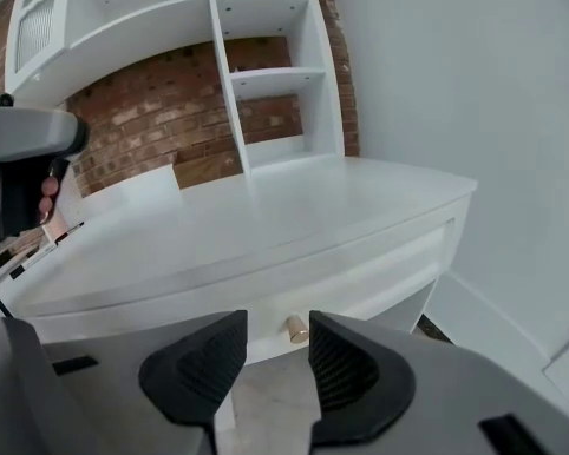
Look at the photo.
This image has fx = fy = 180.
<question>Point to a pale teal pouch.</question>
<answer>not in frame</answer>
<question>Please tell me the depth of the small pale knob near column 295, row 329 as seen from the camera.</question>
<answer>0.153 m</answer>
<question>Compare the surface at column 307, row 178 with the surface at column 381, row 249: which one is closer to the camera?</question>
<answer>the surface at column 381, row 249</answer>
<question>Along the viewing direction, how far away is the surface at column 288, row 107?</question>
<answer>0.667 m</answer>
